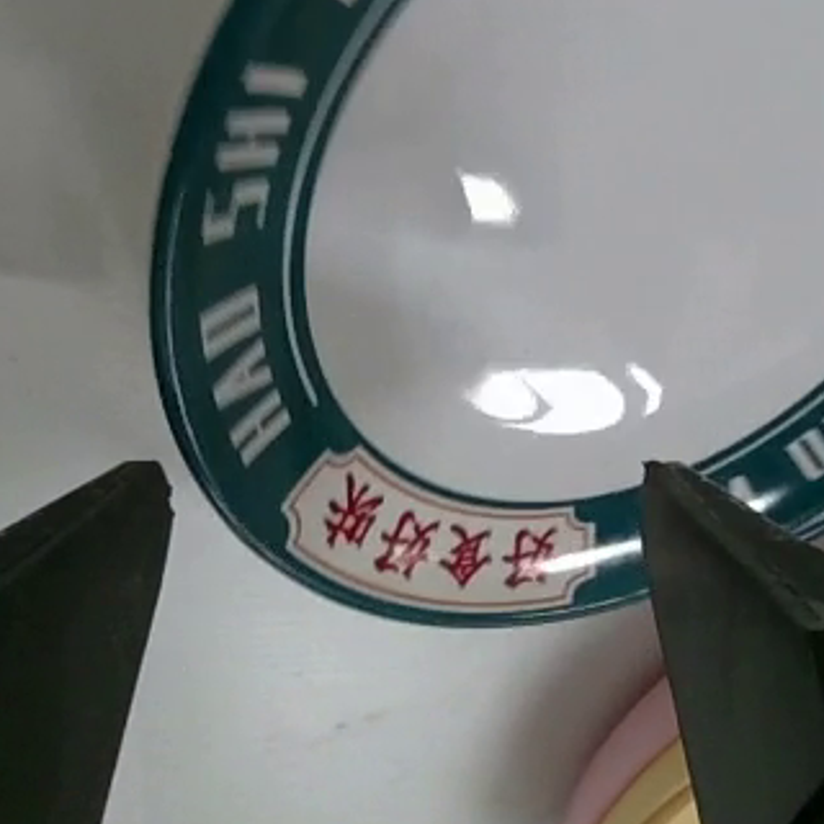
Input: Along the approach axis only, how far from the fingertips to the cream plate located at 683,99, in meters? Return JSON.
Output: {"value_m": 0.066}
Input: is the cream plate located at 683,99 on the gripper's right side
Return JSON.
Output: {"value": true}
